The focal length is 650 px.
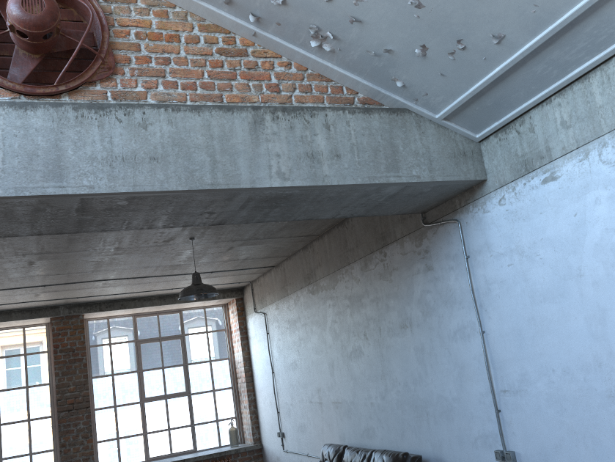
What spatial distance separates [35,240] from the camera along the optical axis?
24.0ft

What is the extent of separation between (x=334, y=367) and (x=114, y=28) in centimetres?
569

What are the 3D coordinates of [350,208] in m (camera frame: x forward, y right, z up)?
(5.99, 0.40, 0.21)

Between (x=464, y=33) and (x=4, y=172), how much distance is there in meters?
3.26

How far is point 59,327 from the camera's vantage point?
1198 cm

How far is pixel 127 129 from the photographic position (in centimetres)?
467

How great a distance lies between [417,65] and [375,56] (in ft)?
1.10

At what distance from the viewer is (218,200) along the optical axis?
16.7 feet

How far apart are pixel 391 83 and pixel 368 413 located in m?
4.52

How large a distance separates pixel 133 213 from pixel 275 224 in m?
3.26

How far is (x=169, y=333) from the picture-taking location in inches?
527

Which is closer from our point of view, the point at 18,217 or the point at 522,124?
the point at 18,217

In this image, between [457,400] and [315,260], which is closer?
[457,400]

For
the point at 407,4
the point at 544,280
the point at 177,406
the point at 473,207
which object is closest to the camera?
the point at 407,4

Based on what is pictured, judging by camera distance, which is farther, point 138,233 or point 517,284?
point 138,233

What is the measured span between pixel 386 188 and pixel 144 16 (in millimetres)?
2354

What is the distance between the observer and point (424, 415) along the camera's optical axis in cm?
691

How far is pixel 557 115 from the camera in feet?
15.9

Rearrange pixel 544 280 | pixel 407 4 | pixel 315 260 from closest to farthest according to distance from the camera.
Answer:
pixel 407 4 < pixel 544 280 < pixel 315 260

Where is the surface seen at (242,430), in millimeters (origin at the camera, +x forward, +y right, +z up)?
(13289, -1325, -4068)

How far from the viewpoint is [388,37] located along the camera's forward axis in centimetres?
483

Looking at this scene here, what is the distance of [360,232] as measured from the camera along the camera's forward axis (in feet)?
26.5

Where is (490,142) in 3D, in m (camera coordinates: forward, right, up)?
(5.60, 1.59, 0.77)
